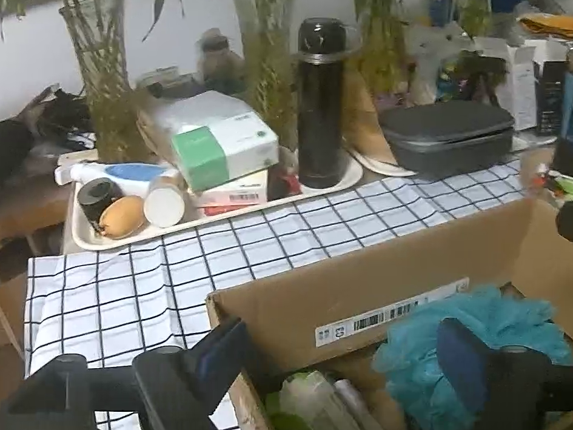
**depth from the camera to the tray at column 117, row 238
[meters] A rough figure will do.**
0.53 m, roughly.

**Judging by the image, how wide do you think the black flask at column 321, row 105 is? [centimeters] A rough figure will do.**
Best guess: 6 cm.

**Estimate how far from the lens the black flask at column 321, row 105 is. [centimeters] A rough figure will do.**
The black flask at column 321, row 105 sits about 59 cm away.

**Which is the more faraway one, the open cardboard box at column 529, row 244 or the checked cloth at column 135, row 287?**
I'd go with the checked cloth.

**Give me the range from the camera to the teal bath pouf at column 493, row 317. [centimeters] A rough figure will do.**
Depth: 26 cm.

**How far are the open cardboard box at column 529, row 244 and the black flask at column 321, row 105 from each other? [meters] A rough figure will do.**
About 0.35 m apart.

